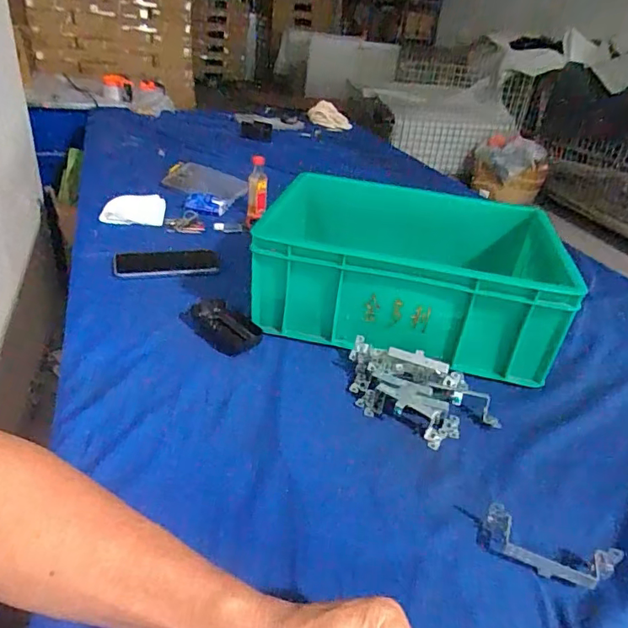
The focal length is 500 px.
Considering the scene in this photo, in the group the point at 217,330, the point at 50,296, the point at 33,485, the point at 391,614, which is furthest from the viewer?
the point at 50,296

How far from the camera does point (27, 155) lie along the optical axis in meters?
1.47

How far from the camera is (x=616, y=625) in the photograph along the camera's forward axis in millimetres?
374

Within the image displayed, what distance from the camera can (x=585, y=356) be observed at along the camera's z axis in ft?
2.35

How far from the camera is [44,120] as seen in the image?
1547 millimetres

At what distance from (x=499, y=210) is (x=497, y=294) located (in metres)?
0.29

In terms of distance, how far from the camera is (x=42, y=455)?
34.6cm

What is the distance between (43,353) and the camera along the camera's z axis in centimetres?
150.1

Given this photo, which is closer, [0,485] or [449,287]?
[0,485]

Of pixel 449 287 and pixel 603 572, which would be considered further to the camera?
pixel 449 287

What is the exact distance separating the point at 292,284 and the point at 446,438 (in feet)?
0.86

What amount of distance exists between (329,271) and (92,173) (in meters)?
0.97

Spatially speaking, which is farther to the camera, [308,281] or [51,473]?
[308,281]

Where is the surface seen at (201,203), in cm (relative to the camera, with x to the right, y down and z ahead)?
(-22.6, -22.3, 100.7)

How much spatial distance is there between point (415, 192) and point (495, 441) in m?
0.44

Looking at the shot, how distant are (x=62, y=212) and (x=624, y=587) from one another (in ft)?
4.77

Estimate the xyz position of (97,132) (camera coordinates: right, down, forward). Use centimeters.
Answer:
(-62.3, -52.2, 143.7)

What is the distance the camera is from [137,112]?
168.6cm

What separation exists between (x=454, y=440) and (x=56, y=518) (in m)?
0.39

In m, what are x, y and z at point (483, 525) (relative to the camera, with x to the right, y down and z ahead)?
(0.151, 0.188, 0.443)

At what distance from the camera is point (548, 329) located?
1.948ft

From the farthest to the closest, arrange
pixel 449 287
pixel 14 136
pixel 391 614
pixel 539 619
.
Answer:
pixel 14 136 > pixel 449 287 > pixel 539 619 > pixel 391 614

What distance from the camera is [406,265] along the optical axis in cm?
58.9
